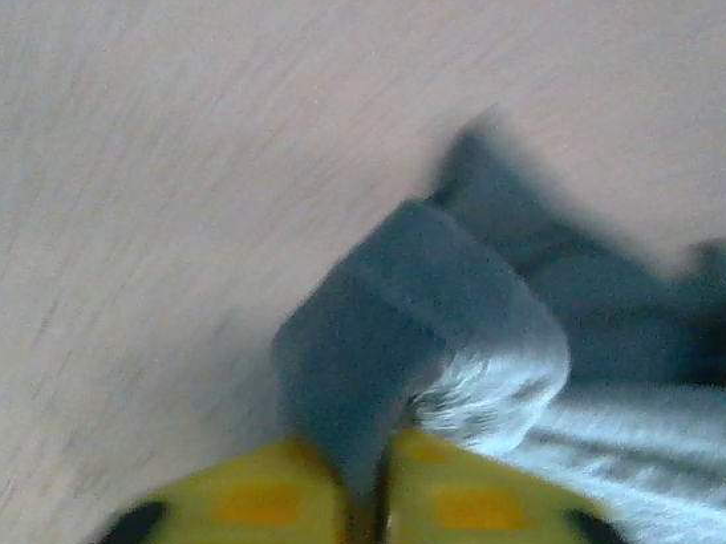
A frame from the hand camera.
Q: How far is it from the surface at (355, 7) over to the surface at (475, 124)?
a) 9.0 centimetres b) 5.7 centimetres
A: a) 9.0 centimetres
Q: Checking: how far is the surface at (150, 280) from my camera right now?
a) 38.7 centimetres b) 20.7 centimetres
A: b) 20.7 centimetres
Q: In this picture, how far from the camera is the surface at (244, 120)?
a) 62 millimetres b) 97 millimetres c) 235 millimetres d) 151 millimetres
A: c) 235 millimetres
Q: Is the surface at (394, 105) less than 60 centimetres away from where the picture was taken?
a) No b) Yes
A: b) Yes
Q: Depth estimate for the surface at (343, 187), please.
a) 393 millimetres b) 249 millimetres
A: b) 249 millimetres
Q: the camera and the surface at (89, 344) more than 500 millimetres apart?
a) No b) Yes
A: a) No
